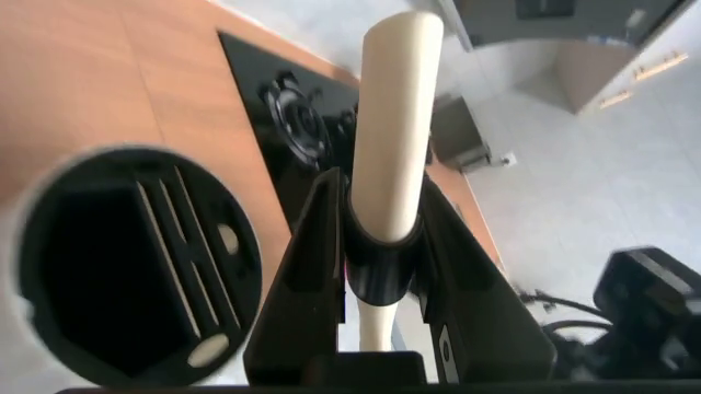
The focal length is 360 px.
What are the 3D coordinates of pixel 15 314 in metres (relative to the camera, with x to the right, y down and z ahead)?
(-0.126, 0.043, 0.133)

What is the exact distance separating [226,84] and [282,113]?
0.133 m

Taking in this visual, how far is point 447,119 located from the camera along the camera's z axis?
184.7 cm

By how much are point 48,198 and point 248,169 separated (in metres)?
0.427

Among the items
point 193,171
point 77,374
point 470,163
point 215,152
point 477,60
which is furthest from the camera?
point 470,163

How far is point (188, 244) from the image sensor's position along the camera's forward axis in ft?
0.667

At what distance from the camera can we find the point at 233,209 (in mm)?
241

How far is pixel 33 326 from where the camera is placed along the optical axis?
13.5 centimetres

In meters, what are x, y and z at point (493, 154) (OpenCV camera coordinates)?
(0.912, -0.293, 2.227)

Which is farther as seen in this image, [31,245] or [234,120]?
[234,120]

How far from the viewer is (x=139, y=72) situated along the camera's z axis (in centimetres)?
45.7

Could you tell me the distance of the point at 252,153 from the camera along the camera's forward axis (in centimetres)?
60.0

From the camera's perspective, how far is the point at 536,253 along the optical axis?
2150mm

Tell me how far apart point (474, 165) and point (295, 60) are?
1.405m

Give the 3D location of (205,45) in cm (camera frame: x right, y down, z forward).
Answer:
(-24.1, -26.3, 59.4)

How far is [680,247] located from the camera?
1846mm

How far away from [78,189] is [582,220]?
2390mm

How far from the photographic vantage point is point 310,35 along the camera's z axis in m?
0.923

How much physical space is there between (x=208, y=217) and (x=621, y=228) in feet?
7.781

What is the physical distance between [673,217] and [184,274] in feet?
8.071

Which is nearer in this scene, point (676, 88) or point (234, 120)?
point (234, 120)

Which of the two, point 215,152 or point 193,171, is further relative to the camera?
point 215,152

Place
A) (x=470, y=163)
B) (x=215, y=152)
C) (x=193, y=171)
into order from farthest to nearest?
(x=470, y=163) → (x=215, y=152) → (x=193, y=171)
